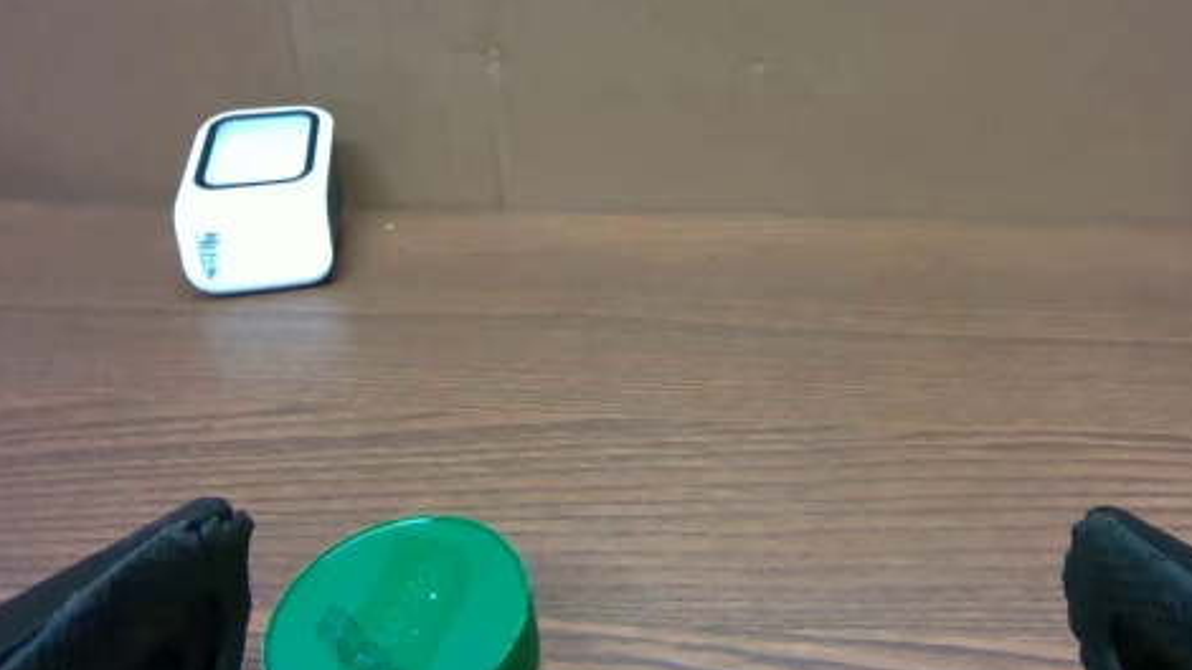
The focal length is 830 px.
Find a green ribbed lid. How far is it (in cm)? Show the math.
Pixel: (404, 617)
Edge pixels: (275, 610), (531, 610)
Apparent size = 531 - 275 = 256 px
Physical size: about 6.5 cm
Depth = focal length * physical size / apparent size = 830 * 6.5 / 256 = 21.1 cm
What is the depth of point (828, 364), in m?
0.451
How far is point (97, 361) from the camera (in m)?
0.459
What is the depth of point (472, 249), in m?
0.582
